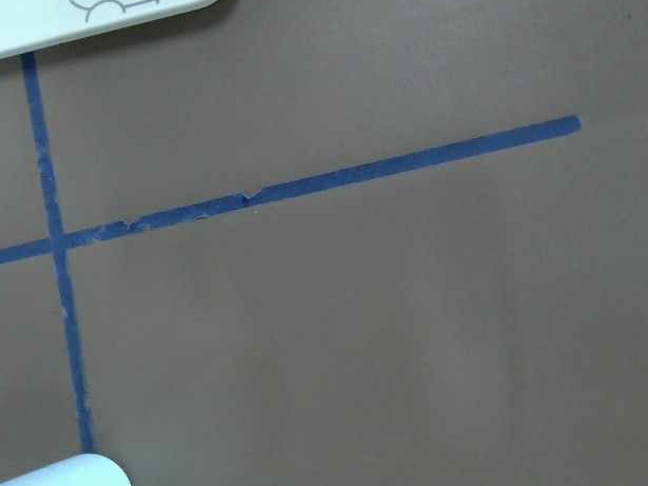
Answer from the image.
Operator: The spot at pixel (15, 156) nearer to the lens than the spot at pixel (532, 360)? (Y/N)
Robot: N.
Operator: Find the distance between the spot at pixel (57, 86) and the camera. Tell me briefly.
Robot: Approximately 32.1 cm.
Operator: Please tell me the depth of the spot at pixel (129, 278) as seen from the camera. Tell me briefly.
Robot: 30.8 cm from the camera.
